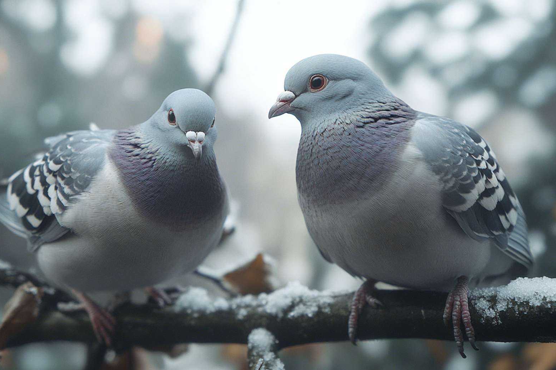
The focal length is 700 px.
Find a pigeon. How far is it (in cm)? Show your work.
Position in the image: (400, 190)
Opposite edges: (287, 73), (486, 282)
Size in pixels = sqrt((486 - 287)^2 + (282 - 73)^2) = 289 px
Actual size ≈ 17.0 cm
Depth = focal length * actual size / size in pixels = 700 * 17.0 / 289 = 41.2 cm
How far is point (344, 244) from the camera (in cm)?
41.2
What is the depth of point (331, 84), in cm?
42.1
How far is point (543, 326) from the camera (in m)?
0.371
